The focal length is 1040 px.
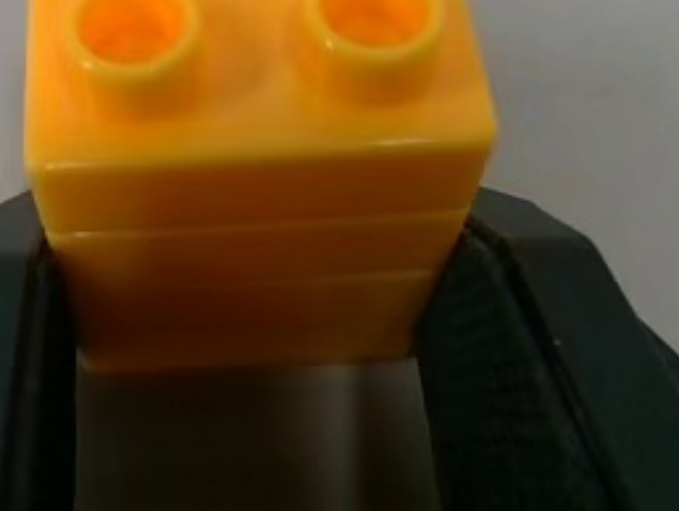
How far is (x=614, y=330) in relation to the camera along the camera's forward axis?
0.07 m

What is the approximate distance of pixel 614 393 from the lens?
0.07 metres

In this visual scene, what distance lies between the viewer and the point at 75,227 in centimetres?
7.6

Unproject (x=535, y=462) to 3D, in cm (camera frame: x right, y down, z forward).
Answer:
(1.2, 1.3, 7.2)

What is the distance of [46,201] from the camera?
73 mm

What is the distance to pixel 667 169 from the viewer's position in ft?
0.36

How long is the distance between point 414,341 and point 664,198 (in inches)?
1.20

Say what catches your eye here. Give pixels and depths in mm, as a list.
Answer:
- orange-yellow cube (253, 82): 73 mm

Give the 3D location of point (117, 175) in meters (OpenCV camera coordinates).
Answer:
(-0.015, -0.006, 0.071)

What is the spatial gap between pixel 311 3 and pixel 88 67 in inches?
0.63

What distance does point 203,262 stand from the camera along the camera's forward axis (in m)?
0.08

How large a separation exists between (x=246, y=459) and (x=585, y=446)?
34 millimetres

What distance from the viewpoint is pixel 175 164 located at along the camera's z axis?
0.232 feet

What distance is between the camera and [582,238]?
8.2 cm

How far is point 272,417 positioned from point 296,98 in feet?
0.11
